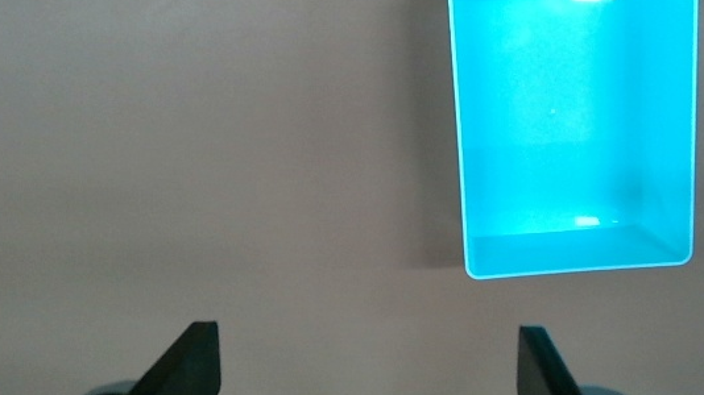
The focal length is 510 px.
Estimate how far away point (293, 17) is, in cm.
59.5
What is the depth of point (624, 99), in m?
0.595
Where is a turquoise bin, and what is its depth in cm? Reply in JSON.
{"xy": [575, 49], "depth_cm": 58.8}
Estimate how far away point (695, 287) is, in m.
0.639
